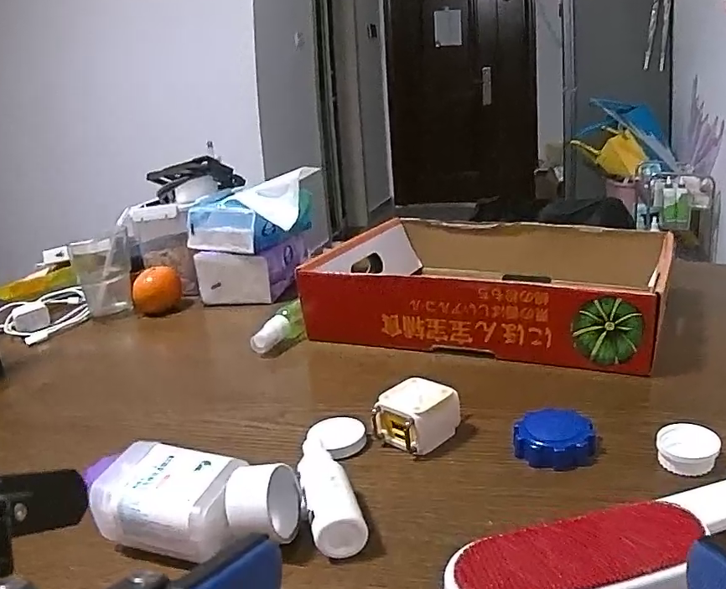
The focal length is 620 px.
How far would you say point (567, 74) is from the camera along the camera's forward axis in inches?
115.42

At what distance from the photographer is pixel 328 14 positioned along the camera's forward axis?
3999 mm

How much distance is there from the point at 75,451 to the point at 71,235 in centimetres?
336.4

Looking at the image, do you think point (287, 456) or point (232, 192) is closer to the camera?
point (287, 456)

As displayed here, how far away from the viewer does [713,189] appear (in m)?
1.914

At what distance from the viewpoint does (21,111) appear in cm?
328.0

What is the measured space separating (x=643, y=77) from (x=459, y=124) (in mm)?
2102

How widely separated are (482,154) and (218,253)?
4390 mm

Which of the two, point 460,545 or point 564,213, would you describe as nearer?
point 460,545

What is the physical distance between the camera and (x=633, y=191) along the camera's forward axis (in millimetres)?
2345

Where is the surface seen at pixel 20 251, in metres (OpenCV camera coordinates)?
(-2.216, -0.351, 3.586)

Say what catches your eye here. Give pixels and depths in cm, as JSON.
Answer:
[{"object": "blue cap", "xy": [554, 438], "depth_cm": 36.5}, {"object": "white cube charger", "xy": [416, 426], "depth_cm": 38.7}, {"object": "red cardboard box", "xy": [485, 325], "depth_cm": 51.2}, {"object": "red lint brush", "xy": [598, 555], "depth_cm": 24.5}]

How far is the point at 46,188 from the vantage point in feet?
11.094

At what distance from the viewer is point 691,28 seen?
7.483 ft

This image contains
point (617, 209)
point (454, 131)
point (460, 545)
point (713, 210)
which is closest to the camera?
point (460, 545)

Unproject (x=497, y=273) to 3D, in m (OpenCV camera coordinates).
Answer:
(0.158, -0.026, 0.730)

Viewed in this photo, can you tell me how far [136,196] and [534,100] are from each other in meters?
3.032

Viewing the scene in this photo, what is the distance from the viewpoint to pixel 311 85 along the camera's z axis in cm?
361.7
